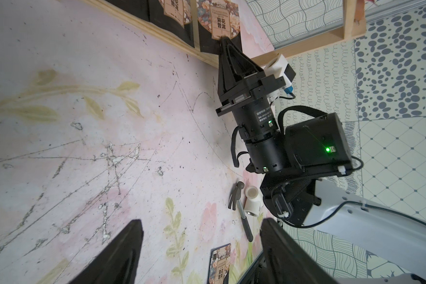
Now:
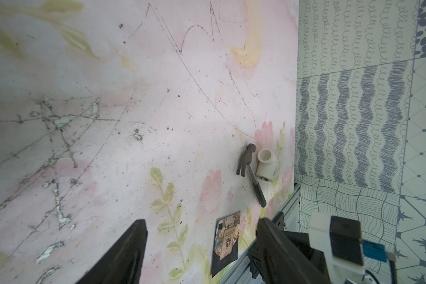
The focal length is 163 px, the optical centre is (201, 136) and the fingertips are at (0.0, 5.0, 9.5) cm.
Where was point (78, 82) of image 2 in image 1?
[130, 133]
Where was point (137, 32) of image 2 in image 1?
[167, 99]
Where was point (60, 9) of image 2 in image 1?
[127, 88]
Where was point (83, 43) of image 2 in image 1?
[136, 108]
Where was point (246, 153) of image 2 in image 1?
[236, 190]
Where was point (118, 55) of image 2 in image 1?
[154, 115]
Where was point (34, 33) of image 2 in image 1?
[112, 103]
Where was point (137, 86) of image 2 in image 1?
[164, 135]
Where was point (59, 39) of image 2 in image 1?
[123, 106]
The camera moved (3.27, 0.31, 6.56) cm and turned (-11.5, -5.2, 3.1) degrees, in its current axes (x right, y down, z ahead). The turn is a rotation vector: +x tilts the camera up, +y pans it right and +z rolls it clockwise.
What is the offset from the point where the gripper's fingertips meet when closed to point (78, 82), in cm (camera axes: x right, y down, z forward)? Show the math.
Same point in image 1: (130, 133)
Lens distortion: small
With the camera's turn undone = (130, 133) rotated by (11.5, 5.2, -3.1) degrees = (145, 104)
Parallax in x = 145 - 78 = 67 px
Pixels from centre = 145 - 201 = -56 px
Depth = (focal length · move right - pixels from centre · move ahead) / parallax = (163 · 3.27 - (-56) · 6.56) / 67 = (533.01 - (-367.36)) / 67 = 900.37 / 67 = 13.4 cm
Right of the camera ≈ -10.2 cm
Down from the camera ≈ -4.1 cm
Offset = (right, down, depth) - fingertips = (-10.2, -4.1, 13.4) - (0.0, 5.0, 9.5) = (-10.2, -9.1, 3.9) cm
Would the fingertips close on that exact spot? no
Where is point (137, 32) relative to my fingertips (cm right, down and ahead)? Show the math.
Same point in image 1: (167, 99)
Lens distortion: small
With the camera's turn undone = (167, 99) rotated by (11.5, 5.2, -3.1) degrees = (178, 65)
Parallax in x = 178 - 137 = 41 px
Pixels from centre = 178 - 201 = -23 px
Depth = (focal length · move right - pixels from centre · move ahead) / parallax = (163 · 3.27 - (-23) · 6.56) / 41 = (533.01 - (-150.88)) / 41 = 683.89 / 41 = 16.7 cm
Right of the camera ≈ -6.6 cm
Down from the camera ≈ -9.9 cm
Offset = (right, down, depth) - fingertips = (-6.6, -9.9, 16.7) - (0.0, 5.0, 9.5) = (-6.6, -14.9, 7.2) cm
Would the fingertips close on that exact spot? no
